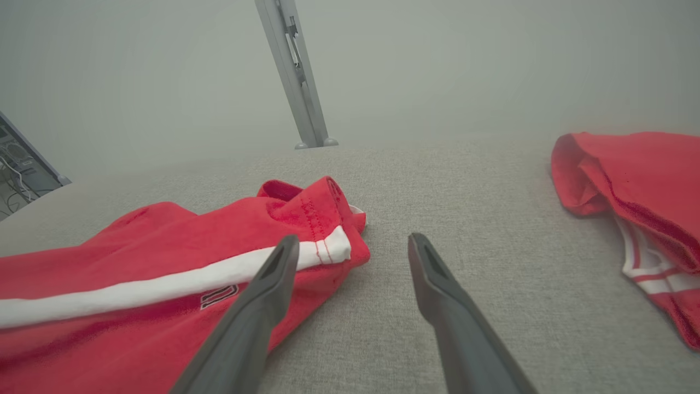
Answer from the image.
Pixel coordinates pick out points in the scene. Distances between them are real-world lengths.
As the crow flies, the point at 511,44 to the point at 165,250 is 63.2 cm.
The vector from the point at 624,265 to the point at 450,173 has a length of 14.5 cm.
Looking through the camera, the point at 624,265 is about 15.3 cm away.
The distance from the camera to the point at 450,173 is 26.1 cm.
Looking through the camera, the point at 333,274 is about 14.6 cm away.
Seen from the camera, the point at 165,250 lies at a depth of 14.9 cm.
From the camera's viewpoint, the farther of the point at 564,135 and the point at 511,44 is the point at 511,44.
Measured from the camera, the point at 369,122 is 64.6 cm away.
